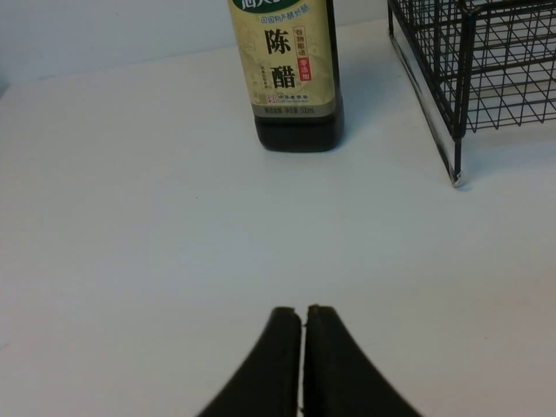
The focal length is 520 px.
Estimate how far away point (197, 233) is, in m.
0.34
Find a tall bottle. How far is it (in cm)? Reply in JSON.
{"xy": [285, 28], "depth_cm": 30.8}
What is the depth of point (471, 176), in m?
0.34
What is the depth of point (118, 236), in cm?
34.6
